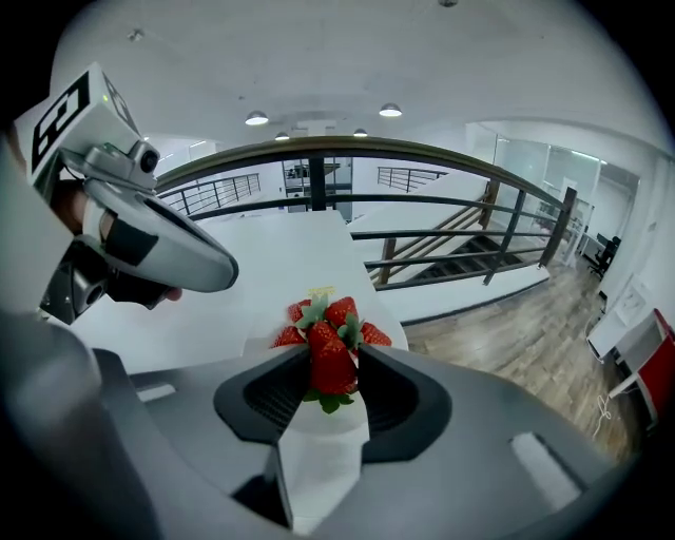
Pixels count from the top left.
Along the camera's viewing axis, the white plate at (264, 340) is 5.9 in out.
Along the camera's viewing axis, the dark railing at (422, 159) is 21.4 in out.
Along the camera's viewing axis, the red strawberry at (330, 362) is 3.3 in out.
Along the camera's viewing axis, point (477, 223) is 94.8 in out.
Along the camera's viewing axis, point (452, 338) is 35.5 in out.
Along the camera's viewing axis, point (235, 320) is 6.8 in out.
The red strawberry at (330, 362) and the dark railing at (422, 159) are 30.5 in apart.
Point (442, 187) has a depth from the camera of 80.2 in.
